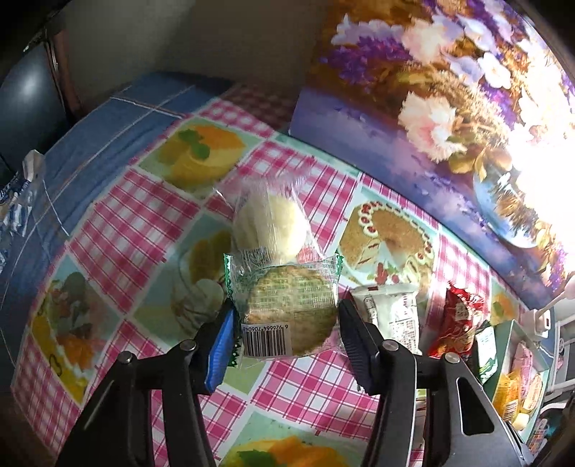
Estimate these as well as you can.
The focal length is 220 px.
Judge whether pixel (220,72) lies more than 70 cm away from the camera. Yes or no?
Answer:
No
distance pixel (188,289) and pixel (325,82)
I need it in cm. Tell me briefly.
Answer:
Estimated: 25.3 cm.
From the camera, how far is pixel (188,289), in cm? Tell me briefly.
Answer:
Looks like 16.5 cm.
For the log: distance between pixel (326,85) and pixel (160,392), in cm? Tell me briefly.
Answer:
About 33.7 cm apart.
camera to pixel (302,159) distance pls
I need it in cm. Tell me briefly.
Answer:
I'd say 24.3 cm.
Compared with pixel (160,392), is pixel (326,85) farther from the camera? Yes or no?
Answer:
Yes
